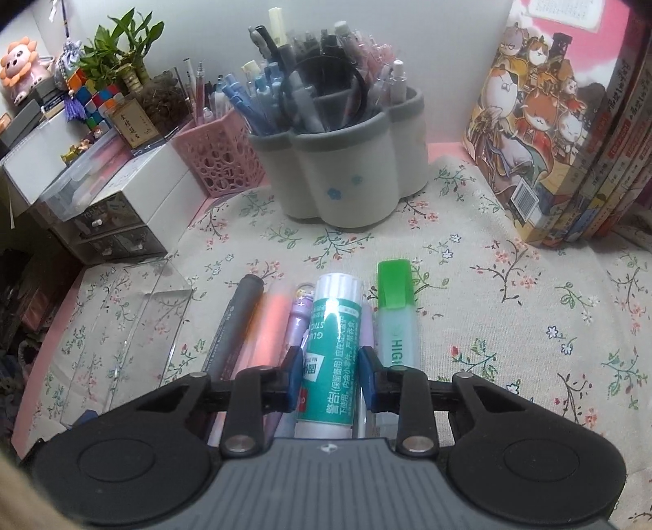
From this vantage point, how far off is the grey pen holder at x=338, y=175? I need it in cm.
20.5 centimetres from the camera.
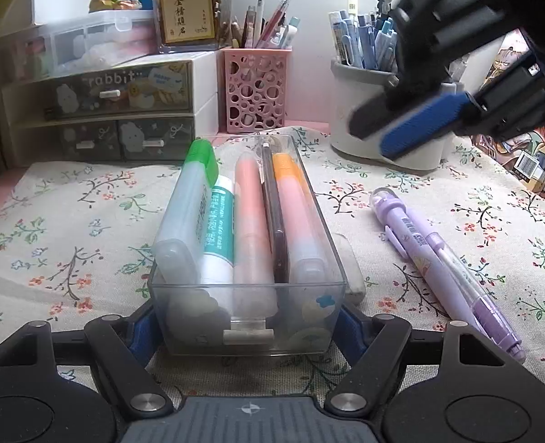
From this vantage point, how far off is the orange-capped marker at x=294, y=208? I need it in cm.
14.9 centimetres from the camera.
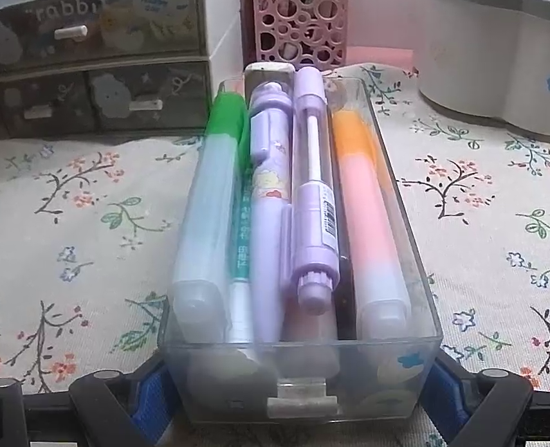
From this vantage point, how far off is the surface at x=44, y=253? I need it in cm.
20.1 centimetres from the camera.
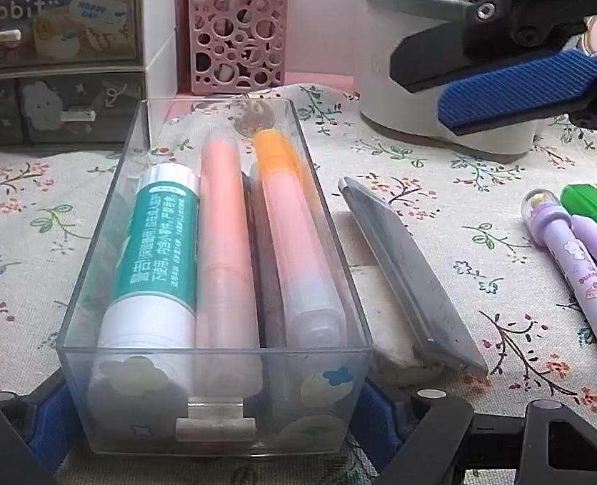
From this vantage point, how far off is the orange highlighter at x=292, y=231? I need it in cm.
15.7 centimetres from the camera.
